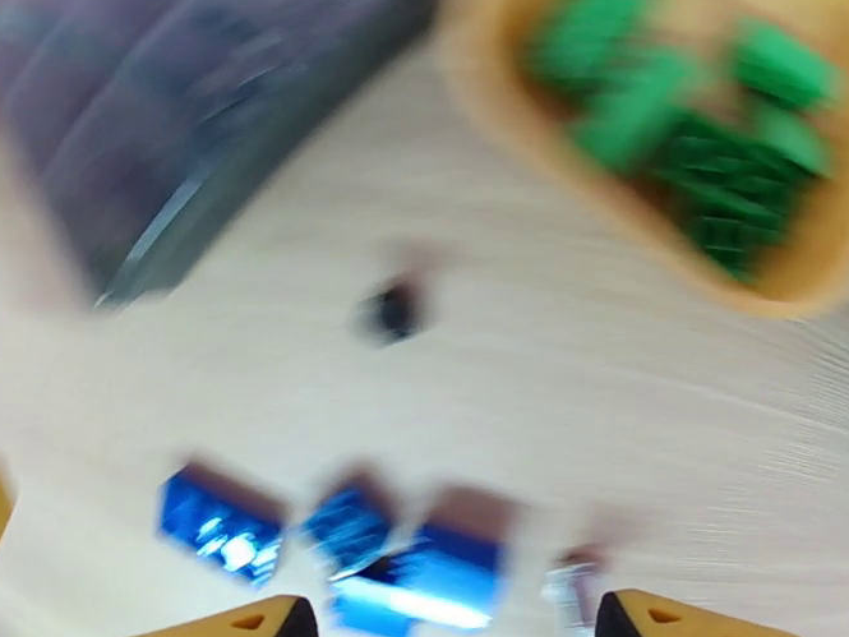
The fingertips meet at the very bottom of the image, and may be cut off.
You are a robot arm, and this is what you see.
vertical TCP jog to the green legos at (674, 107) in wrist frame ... up 0.089m
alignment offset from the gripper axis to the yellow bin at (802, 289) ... right 0.119m, then up 0.036m
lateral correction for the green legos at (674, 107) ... right 0.082m
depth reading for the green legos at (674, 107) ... 0.170m
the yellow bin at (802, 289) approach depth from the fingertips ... 0.088m
